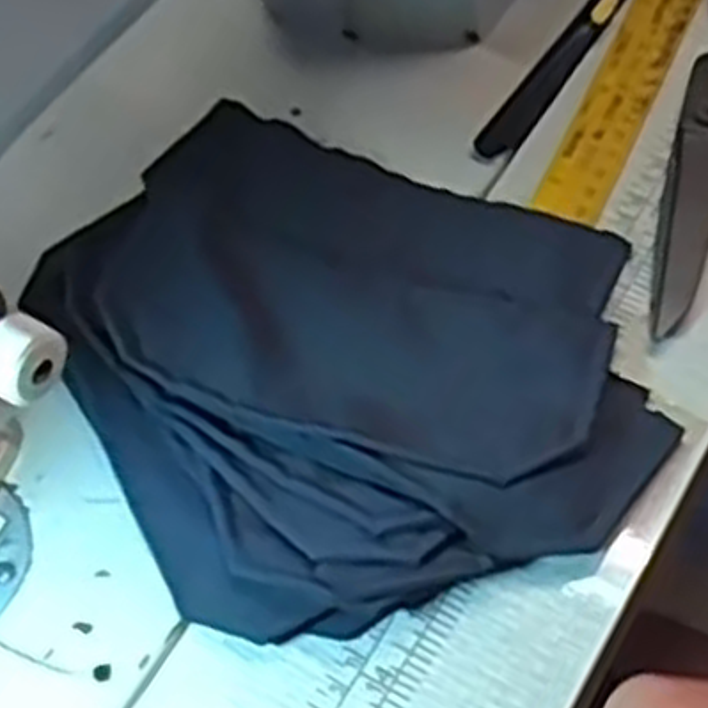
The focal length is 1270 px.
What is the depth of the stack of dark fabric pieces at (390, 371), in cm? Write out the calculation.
Edges: (227, 100), (474, 580)
Actual size ≈ 18.2 cm
Size in pixels = √((474 − 227)² + (580 − 100)²) = 540 px
Depth = focal length × actual size / size in pixels = 1270 × 18.2 / 540 = 42.8 cm
